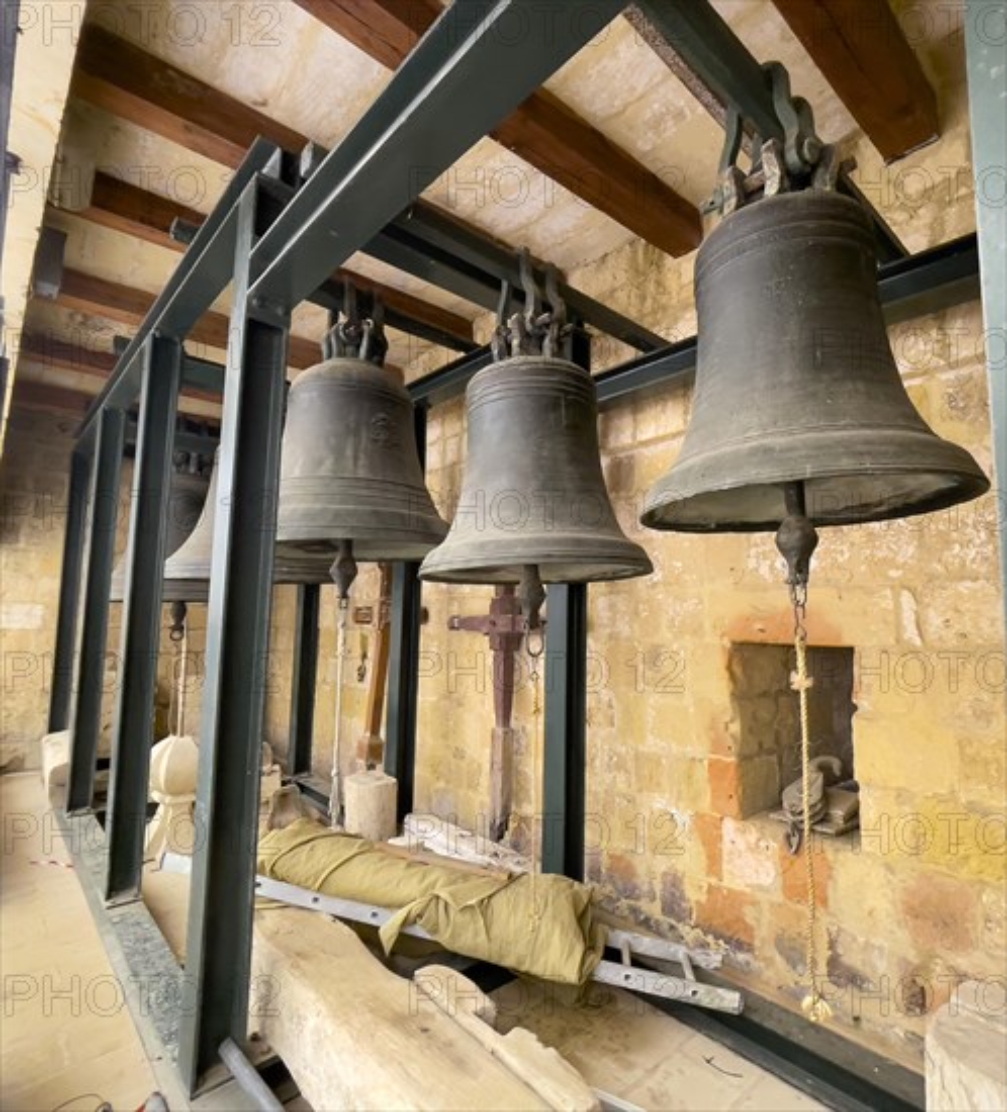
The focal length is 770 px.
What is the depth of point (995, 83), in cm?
121.4
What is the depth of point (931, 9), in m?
2.694
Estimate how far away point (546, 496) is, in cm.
254.3
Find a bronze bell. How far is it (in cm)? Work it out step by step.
Pixel: (799, 385)
Edges: (779, 195), (815, 522)
Size in pixels = sqrt((815 - 779)^2 + (522 - 195)^2) = 329 px
Real size ≈ 83.1 cm
Depth = focal length * real size / size in pixels = 770 * 83.1 / 329 = 194.5 cm
